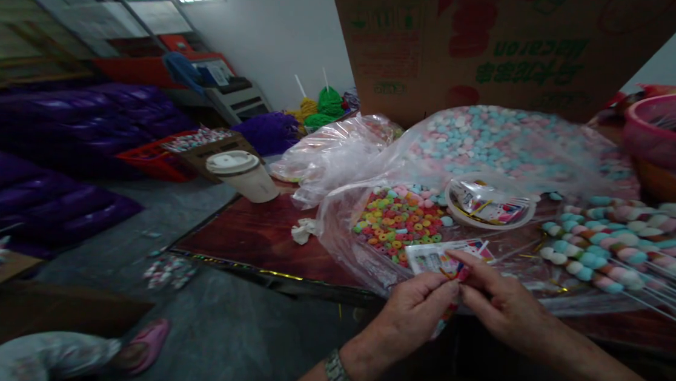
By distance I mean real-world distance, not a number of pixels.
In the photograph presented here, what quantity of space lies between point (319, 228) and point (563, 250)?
0.396m

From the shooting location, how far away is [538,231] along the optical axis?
29.2 centimetres

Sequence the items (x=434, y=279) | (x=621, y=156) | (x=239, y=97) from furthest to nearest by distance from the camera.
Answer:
(x=239, y=97) → (x=621, y=156) → (x=434, y=279)

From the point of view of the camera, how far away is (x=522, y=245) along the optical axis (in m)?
0.284

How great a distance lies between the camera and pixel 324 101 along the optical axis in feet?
6.112

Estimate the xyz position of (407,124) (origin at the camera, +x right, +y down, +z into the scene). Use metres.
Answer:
(0.241, -0.314, 0.641)

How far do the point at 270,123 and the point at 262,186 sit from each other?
1.867m

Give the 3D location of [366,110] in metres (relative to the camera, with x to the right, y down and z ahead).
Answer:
(0.100, -0.373, 0.669)

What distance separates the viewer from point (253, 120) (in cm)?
229.4

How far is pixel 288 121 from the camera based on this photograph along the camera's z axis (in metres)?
2.178

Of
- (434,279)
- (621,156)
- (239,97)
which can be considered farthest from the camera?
(239,97)

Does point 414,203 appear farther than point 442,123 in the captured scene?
No

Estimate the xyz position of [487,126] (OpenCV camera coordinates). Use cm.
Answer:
(38.6, -22.6, 41.9)

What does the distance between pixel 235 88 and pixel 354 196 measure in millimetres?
2400

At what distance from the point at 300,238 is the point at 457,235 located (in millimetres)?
303

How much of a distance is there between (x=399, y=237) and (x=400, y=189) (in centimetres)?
14.4

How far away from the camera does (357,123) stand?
2.027ft

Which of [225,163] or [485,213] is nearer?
[485,213]

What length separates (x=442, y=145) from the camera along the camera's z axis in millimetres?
441

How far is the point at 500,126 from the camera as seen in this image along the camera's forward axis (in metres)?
0.399

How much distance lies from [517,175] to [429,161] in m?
0.225

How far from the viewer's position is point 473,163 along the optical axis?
0.416m

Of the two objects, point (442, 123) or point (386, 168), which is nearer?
point (386, 168)
